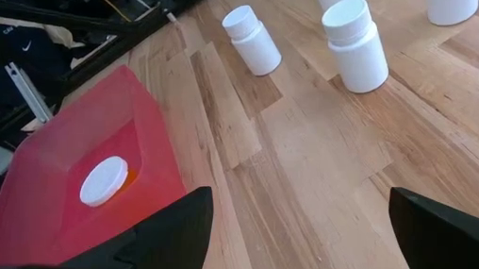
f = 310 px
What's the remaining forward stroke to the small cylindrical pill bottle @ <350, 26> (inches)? about 6 inches
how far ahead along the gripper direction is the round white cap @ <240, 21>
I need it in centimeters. about 24 centimeters
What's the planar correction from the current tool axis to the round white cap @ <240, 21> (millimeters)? left by 47 millimeters; up by 65 millimeters
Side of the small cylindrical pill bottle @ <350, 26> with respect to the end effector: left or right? right
